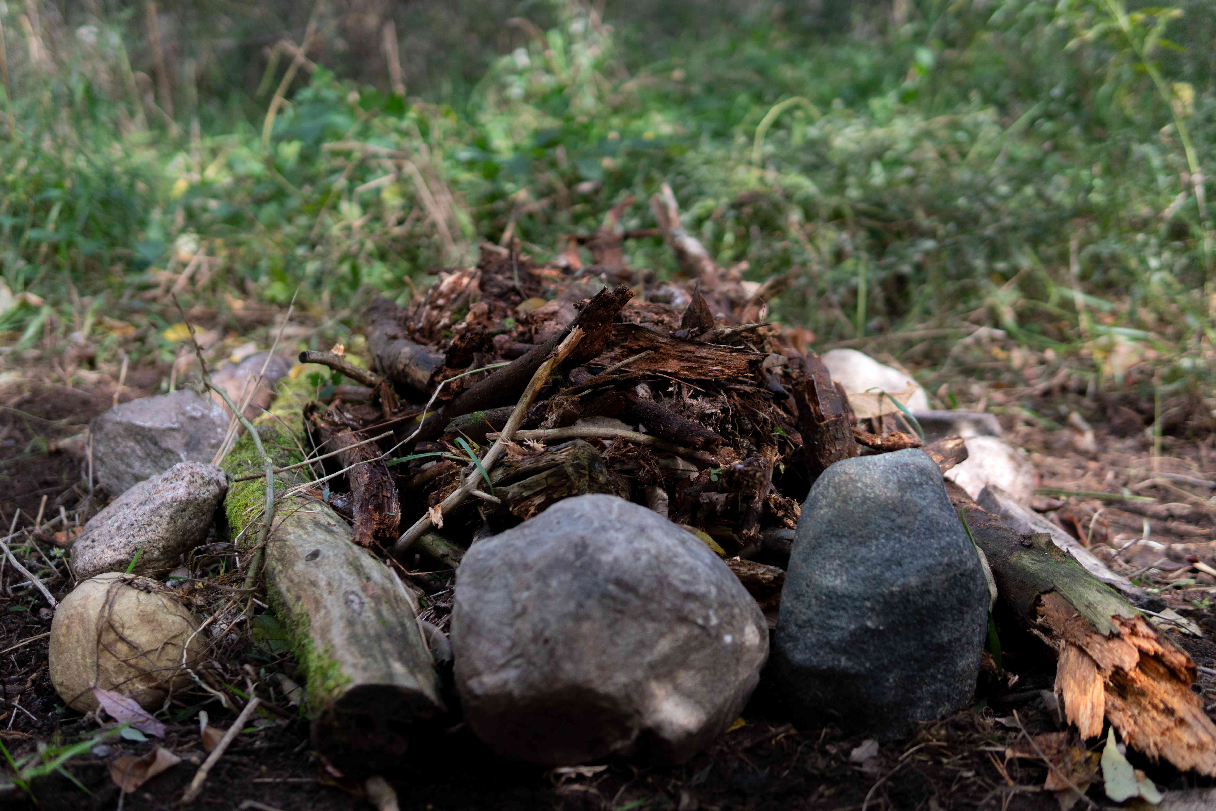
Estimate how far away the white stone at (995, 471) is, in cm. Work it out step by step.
Opposite edges: (944, 474), (1033, 474)
Actual size ≈ 35.1 cm
Apparent size = 1033 - 944 = 89 px
Focal length ≈ 790 px
Distance from the camera = focal length · actual size / apparent size = 790 · 35.1 / 89 = 311.6 cm
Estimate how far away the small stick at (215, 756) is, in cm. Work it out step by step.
Opposite edges: (255, 696), (183, 804)
Actual size ≈ 26.8 cm
Apparent size = √((255 - 183)² + (804 - 696)²) = 130 px
Distance from the camera = focal length · actual size / apparent size = 790 · 26.8 / 130 = 162.9 cm
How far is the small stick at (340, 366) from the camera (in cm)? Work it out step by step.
Opposite edges: (301, 352), (382, 381)
Actual size ≈ 30.0 cm
Apparent size = √((382 - 301)² + (381 - 352)²) = 86 px
Distance from the camera = focal length · actual size / apparent size = 790 · 30.0 / 86 = 275.6 cm
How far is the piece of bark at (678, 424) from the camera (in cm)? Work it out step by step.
Opposite edges: (628, 395), (720, 441)
Actual size ≈ 29.3 cm
Apparent size = √((720 - 628)² + (441 - 395)²) = 103 px
Distance from the camera = focal length · actual size / apparent size = 790 · 29.3 / 103 = 224.7 cm
